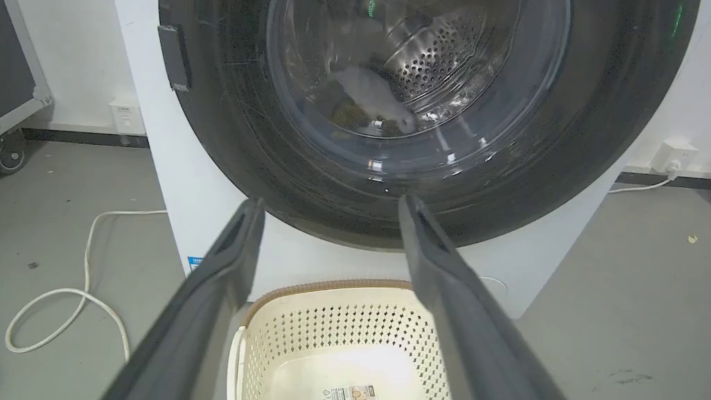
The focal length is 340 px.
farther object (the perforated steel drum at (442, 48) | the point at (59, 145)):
point at (59, 145)
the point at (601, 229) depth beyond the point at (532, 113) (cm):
55.3
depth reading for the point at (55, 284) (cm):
63.3
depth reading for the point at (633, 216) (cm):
99.3
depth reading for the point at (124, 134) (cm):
101.0
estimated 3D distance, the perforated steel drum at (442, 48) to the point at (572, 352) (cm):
60.6
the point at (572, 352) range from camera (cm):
64.7
